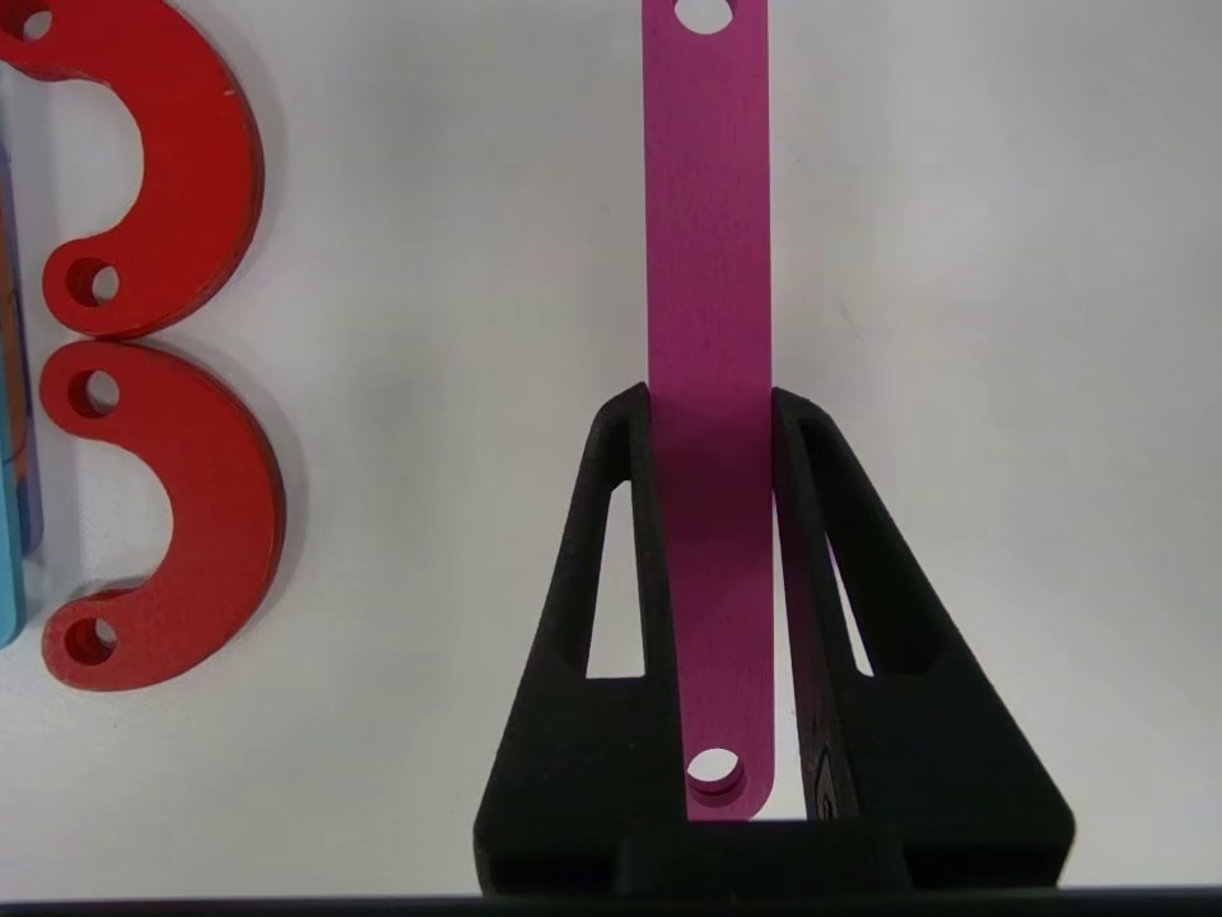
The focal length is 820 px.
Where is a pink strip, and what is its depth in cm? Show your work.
Location: (703, 68)
Edge pixels: (653, 410), (770, 408)
Span in pixels = √((770 - 653)² + (410 - 408)²) = 117 px
True span ≈ 1.7 cm
Depth = focal length · true span / span in pixels = 820 · 1.7 / 117 = 11.9 cm
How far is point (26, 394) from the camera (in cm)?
16.6
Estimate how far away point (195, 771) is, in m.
0.178
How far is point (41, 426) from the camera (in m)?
0.168
